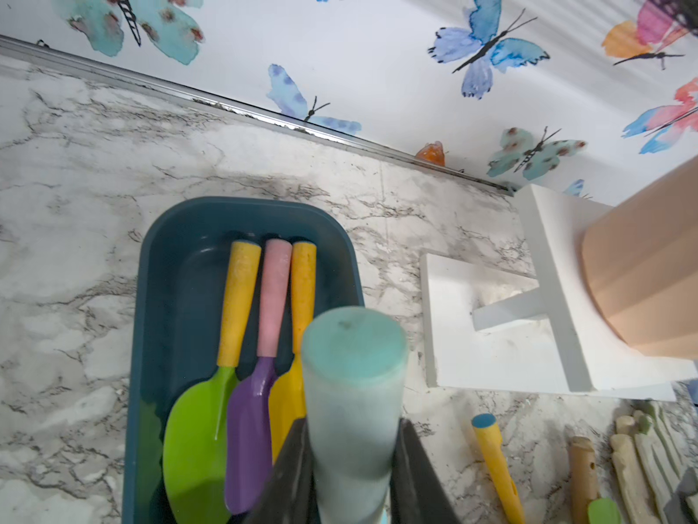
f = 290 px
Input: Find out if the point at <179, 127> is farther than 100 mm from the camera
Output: yes
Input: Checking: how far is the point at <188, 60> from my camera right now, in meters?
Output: Close to 0.330 m.
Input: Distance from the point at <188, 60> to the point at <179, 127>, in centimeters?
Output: Estimated: 7.7 cm.
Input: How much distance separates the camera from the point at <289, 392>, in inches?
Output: Around 9.8 in.
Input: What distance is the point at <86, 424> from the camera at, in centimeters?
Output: 20.8 cm or so.
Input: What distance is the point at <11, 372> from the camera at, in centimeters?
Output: About 20.3 cm.
